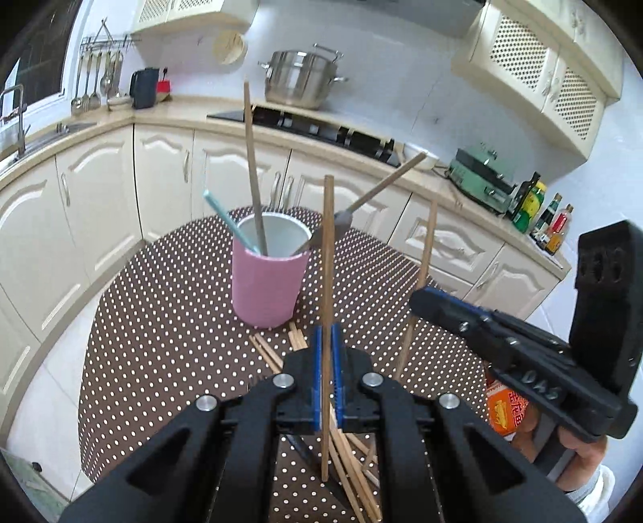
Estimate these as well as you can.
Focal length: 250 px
(1) The point at [156, 115]: how much farther than the point at [301, 379] (inches)?
Solution: 24.7 in
(2) Distance of the pink cup at [267, 281] from the lens (inches)?
Solution: 9.2 in
(3) how far away is the pink cup at [267, 281] from the point at [301, 379]
(in inches)
Solution: 6.4 in
(4) How far is the point at [193, 257] from me, looking through this camera (inches)?
Solution: 12.9 in
